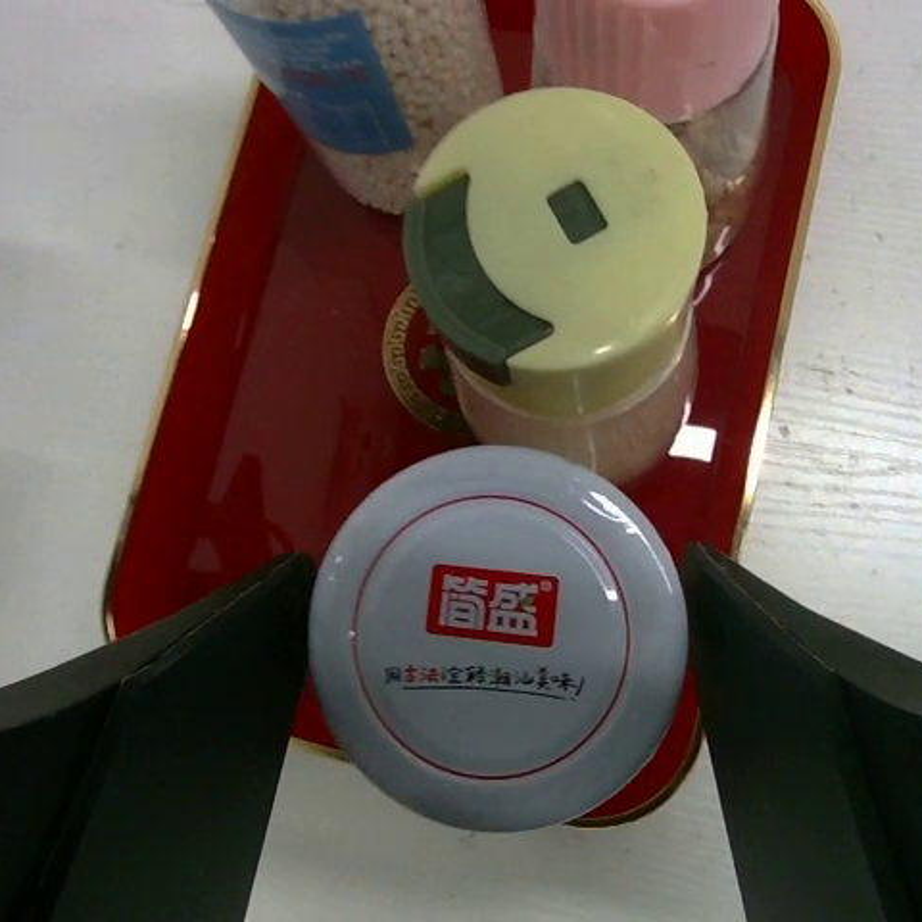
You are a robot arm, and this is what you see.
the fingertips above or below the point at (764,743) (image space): above
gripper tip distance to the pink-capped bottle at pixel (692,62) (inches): 3.9
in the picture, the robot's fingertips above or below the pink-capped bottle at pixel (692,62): below
